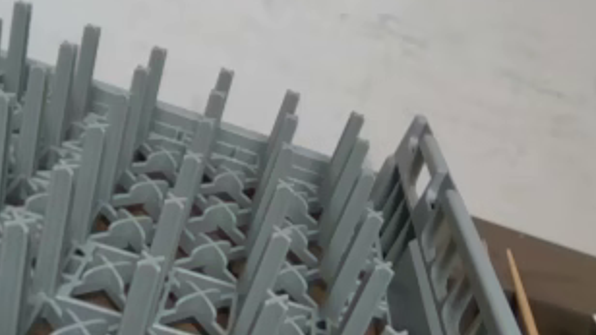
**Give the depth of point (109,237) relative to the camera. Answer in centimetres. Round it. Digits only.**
38

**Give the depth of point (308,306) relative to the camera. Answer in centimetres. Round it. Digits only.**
38

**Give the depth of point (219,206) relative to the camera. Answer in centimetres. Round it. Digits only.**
44

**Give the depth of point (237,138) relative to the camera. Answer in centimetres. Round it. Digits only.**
56

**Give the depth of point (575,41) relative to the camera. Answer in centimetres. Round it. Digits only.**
58

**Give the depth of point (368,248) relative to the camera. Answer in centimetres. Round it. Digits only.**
37

